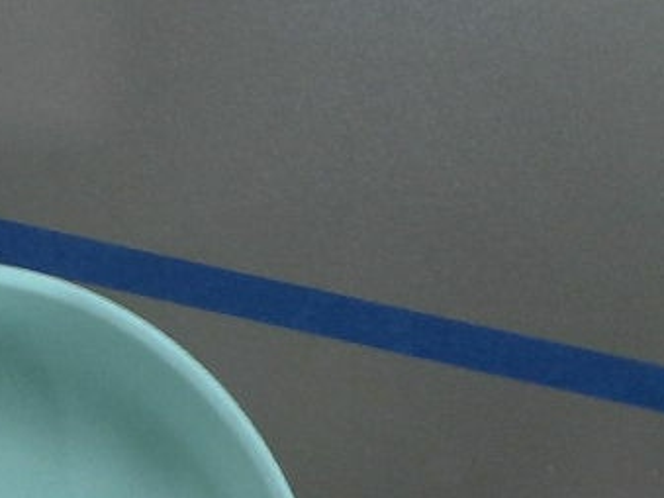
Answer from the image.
What's the depth to the surface at (245, 79)? Reply in plain English.

Seen from the camera, the surface at (245, 79) lies at a depth of 0.210 m.

Can you tell how far the surface at (592, 212) is from the camera? Reply in plain English.

Relative to the camera, the surface at (592, 212) sits at a depth of 0.216 m.

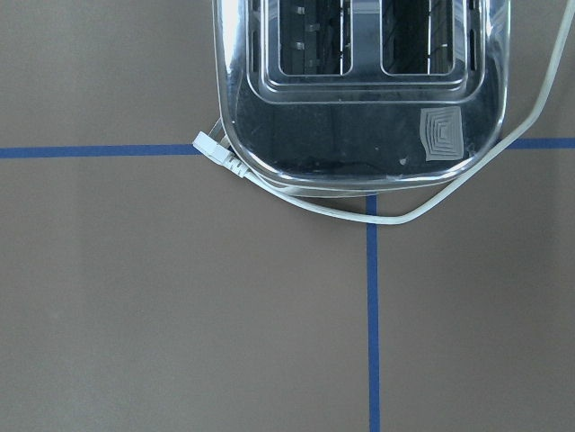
What's the depth to the surface at (104, 21)? Reply in plain English.

Seen from the camera, the surface at (104, 21) lies at a depth of 0.401 m.

Can you tell how far the surface at (140, 356) is from the camera? Reply in plain English.

Relative to the camera, the surface at (140, 356) sits at a depth of 0.400 m.

